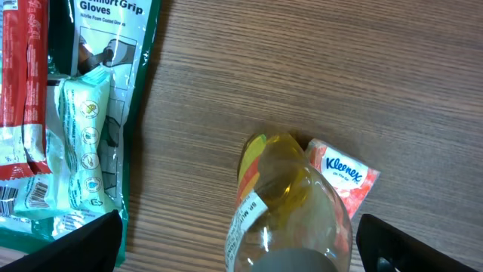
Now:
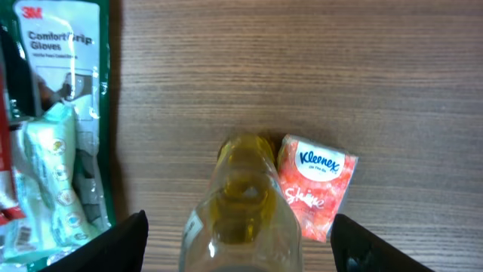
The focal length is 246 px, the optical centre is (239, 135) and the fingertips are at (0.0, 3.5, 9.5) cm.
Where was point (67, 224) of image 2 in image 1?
[86, 187]
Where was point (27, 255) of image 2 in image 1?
[37, 212]
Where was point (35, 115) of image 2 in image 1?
[70, 74]
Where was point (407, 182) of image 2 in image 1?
[418, 204]
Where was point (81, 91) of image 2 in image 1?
[122, 58]
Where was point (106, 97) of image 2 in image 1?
[144, 70]
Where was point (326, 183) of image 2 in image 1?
[345, 191]
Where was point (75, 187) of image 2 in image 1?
[98, 152]
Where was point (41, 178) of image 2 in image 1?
[69, 138]
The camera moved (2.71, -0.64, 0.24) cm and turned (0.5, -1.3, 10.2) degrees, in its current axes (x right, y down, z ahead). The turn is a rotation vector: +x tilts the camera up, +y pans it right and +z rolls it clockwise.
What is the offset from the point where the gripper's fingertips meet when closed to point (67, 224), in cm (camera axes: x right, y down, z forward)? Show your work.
Match in image 1: (86, 187)
Lens distortion: small
Without the rotation = (86, 187) rotated by (-0.5, 1.3, -10.2) degrees = (105, 214)
Parallax in x = 105 − 67 = 38 px
Pixels from centre = 105 − 239 = -134 px
Depth = (focal length × move right − pixels from centre × move ahead) ÷ parallax = (246 × 2.71 − (-134) × 0.24) ÷ 38 = (666.66 − (-32.16)) ÷ 38 = 698.82 ÷ 38 = 18.4 cm
Right of the camera = (x − centre x) × depth ÷ focal length = (67 − 239) × 18.4 ÷ 246 = -12.9 cm
Down from the camera = (y − centre y) × depth ÷ focal length = (224 − 135) × 18.4 ÷ 246 = 6.7 cm
From the fingertips = (right, down, depth) − fingertips = (-12.9, 6.7, 18.4) − (0.0, 3.5, 9.5) = (-12.9, 3.2, 8.9) cm
Between the fingers? no
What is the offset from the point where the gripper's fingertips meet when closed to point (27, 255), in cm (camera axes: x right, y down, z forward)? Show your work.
Match in image 1: (37, 212)
Lens distortion: small
Without the rotation = (37, 212) rotated by (-0.5, 1.3, -10.2) degrees = (62, 247)
Parallax in x = 62 − 27 = 35 px
Pixels from centre = 62 − 239 = -177 px
Depth = (focal length × move right − pixels from centre × move ahead) ÷ parallax = (246 × 2.71 − (-177) × 0.24) ÷ 35 = (666.66 − (-42.48)) ÷ 35 = 709.14 ÷ 35 = 20.3 cm
Right of the camera ≈ -17.7 cm
Down from the camera ≈ 10.1 cm
From the fingertips = (right, down, depth) − fingertips = (-17.7, 10.1, 20.3) − (0.0, 3.5, 9.5) = (-17.7, 6.6, 10.8) cm
Between the fingers? no
